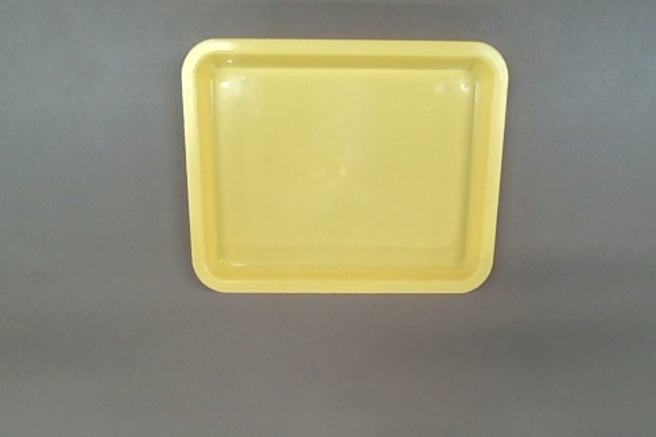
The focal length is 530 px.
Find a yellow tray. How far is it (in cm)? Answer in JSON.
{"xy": [344, 159], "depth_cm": 58.0}
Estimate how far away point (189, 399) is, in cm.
65.2
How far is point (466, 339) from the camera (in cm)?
63.4
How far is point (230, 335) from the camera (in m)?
0.631
